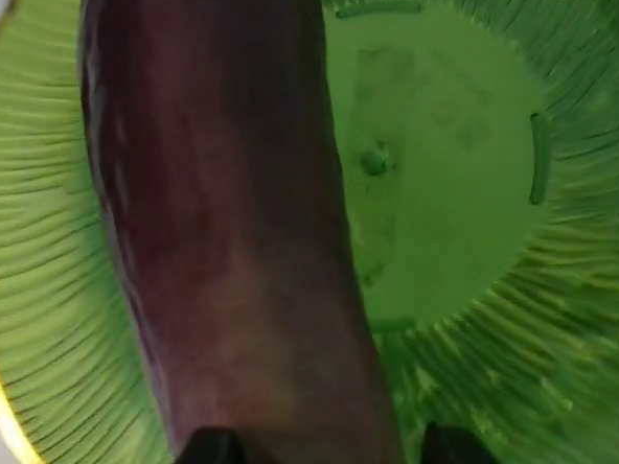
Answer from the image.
Operator: Checking: how far is pixel x=546, y=291 from my camera right now in centimetres? Return JSON.
Robot: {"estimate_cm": 27.5}
Operator: Checking: how far is pixel x=553, y=292 from my camera right now in centimetres? Return JSON.
Robot: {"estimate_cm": 27.5}
Operator: Pixel x=606, y=42 and pixel x=438, y=396: distance in centimetres? Return JSON.
Robot: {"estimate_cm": 11.2}
Operator: What distance is there between pixel x=369, y=167 and pixel x=553, y=292 in centimetres? Return JSON.
Robot: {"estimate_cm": 6.4}
